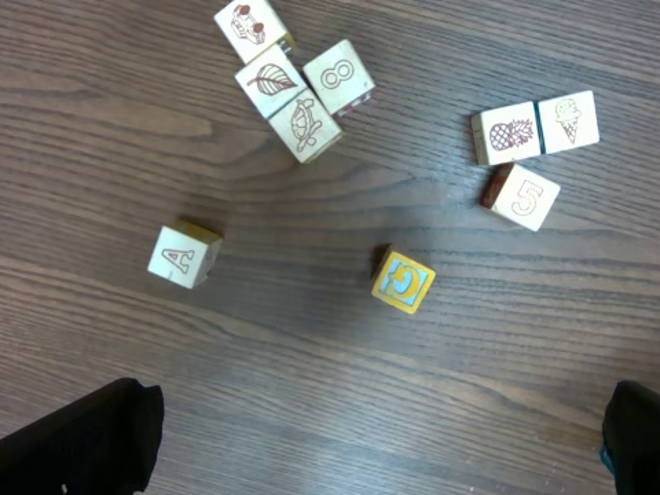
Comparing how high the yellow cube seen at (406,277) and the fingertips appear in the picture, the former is higher.
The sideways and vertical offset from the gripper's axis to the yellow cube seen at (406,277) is 2cm to the right and 6cm down.
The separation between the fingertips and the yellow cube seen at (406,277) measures 17cm.
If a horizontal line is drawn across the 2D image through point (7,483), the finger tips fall above it.
